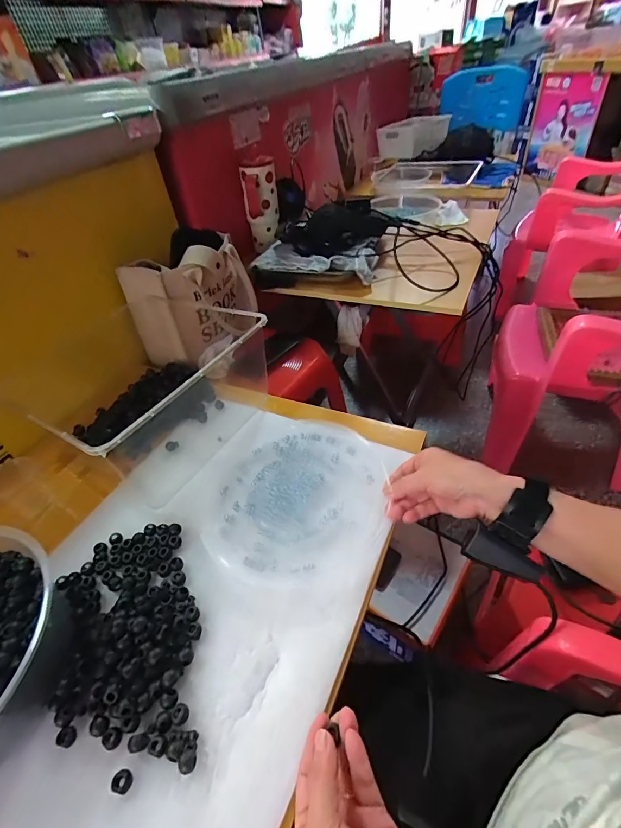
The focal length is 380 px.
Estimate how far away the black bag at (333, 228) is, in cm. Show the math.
Opposite edges: (280, 239), (401, 221)
Real span ≈ 32.5 cm
Span in pixels = √((401 − 280)² + (239 − 221)²) = 122 px
Distance from the camera = focal length × real span ÷ span in pixels = 380 × 32.5 ÷ 122 = 101.2 cm
